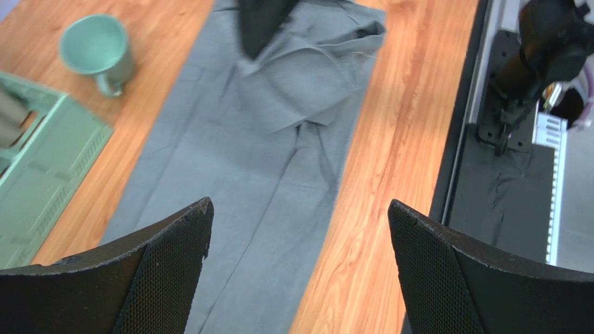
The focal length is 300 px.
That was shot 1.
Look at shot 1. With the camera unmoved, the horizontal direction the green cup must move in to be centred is right.
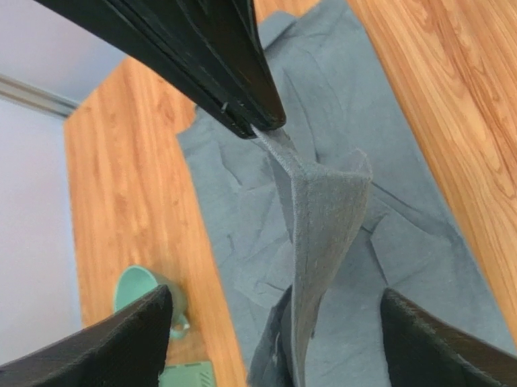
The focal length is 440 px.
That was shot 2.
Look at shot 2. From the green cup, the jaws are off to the right as seen in the photo.
